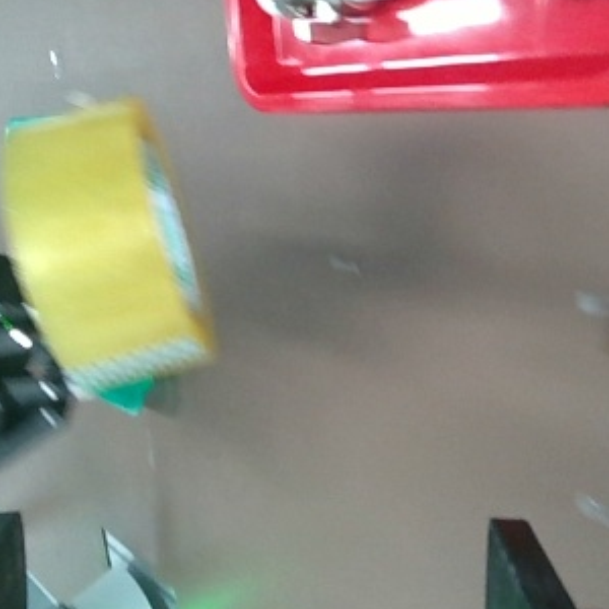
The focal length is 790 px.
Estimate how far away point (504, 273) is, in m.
0.483
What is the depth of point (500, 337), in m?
0.495
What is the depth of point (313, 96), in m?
0.539
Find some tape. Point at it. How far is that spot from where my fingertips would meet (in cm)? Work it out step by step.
Where the fingertips would meet: pixel (263, 534), depth ≈ 16.4 cm
Tape: pixel (98, 260), depth ≈ 28.0 cm
Ahead = object depth - fingertip depth = 28.0 - 16.4 = 11.6 cm
Right of the fingertips ≈ -6.7 cm
Down from the fingertips ≈ -5.5 cm
Distance = sqrt(ahead^2 + right^2 + down^2) = sqrt(11.6^2 + (-6.7)^2 + (-5.5)^2) = 14.5 cm
